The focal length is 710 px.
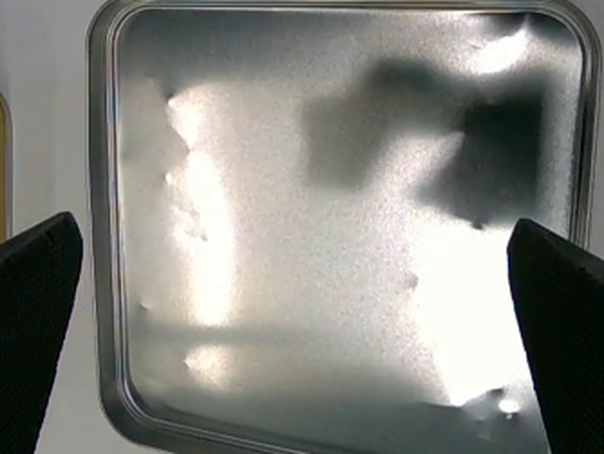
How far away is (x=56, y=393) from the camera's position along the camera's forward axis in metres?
0.329

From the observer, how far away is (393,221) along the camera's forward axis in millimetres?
256

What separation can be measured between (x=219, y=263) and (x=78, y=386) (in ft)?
0.314

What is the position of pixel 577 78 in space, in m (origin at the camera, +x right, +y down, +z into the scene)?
(0.089, -0.048, 0.224)

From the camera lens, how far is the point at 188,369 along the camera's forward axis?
0.302 meters

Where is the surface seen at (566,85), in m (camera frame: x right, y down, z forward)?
(0.086, -0.046, 0.225)

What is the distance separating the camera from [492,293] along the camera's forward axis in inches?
9.87

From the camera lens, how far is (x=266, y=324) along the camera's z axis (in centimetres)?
28.4

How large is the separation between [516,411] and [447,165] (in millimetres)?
91

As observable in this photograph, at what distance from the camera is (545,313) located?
0.429 ft

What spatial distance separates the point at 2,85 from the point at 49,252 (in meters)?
0.195

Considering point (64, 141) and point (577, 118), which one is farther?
point (64, 141)

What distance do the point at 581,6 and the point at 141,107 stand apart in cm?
16.6

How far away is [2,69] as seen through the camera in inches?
11.72

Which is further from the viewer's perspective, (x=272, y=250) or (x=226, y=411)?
(x=226, y=411)

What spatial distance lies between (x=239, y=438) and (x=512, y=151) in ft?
0.530

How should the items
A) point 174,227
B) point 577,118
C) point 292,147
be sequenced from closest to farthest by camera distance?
point 577,118 < point 292,147 < point 174,227

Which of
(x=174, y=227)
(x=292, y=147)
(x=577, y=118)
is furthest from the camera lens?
(x=174, y=227)

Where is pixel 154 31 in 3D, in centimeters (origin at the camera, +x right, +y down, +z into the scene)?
(-5.7, -7.6, 26.9)

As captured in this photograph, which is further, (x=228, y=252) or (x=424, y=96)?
(x=228, y=252)

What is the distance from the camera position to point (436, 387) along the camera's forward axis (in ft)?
0.874

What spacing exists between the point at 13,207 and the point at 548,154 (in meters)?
0.224

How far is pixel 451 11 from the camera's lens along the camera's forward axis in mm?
231
